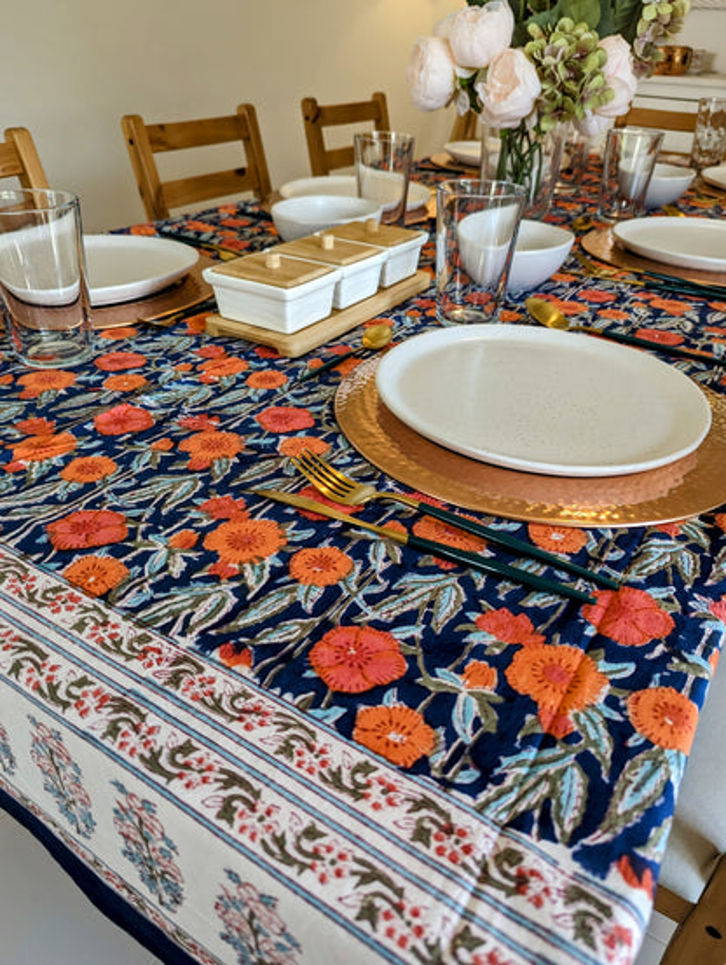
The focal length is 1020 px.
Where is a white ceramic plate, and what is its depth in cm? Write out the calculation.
Pixel: (543, 398)
Edges: (376, 377), (707, 426)
Apparent size = sqrt((707 - 376)**2 + (426 - 377)**2) = 335 px
Actual size ~ 24.8 cm
Distance = focal length * actual size / apparent size = 1020 * 24.8 / 335 = 75.5 cm
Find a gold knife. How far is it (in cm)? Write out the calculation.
Pixel: (428, 545)
Edges: (253, 489), (592, 601)
Apparent size = sqrt((592 - 253)**2 + (601 - 489)**2) = 357 px
Actual size ~ 21.5 cm
Distance = focal length * actual size / apparent size = 1020 * 21.5 / 357 = 61.4 cm
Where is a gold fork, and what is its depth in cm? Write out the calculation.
Pixel: (369, 492)
Edges: (292, 461), (616, 583)
Apparent size = sqrt((616 - 292)**2 + (583 - 461)**2) = 346 px
Actual size ~ 23.1 cm
Distance = focal length * actual size / apparent size = 1020 * 23.1 / 346 = 68.1 cm
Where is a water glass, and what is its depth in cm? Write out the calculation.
Pixel: (475, 246)
Edges: (463, 321), (484, 182)
Apparent size = sqrt((484 - 463)**2 + (321 - 182)**2) = 141 px
Actual size ~ 12.3 cm
Distance = focal length * actual size / apparent size = 1020 * 12.3 / 141 = 89.0 cm
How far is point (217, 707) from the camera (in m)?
0.535
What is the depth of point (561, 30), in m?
0.961
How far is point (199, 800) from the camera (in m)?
0.503
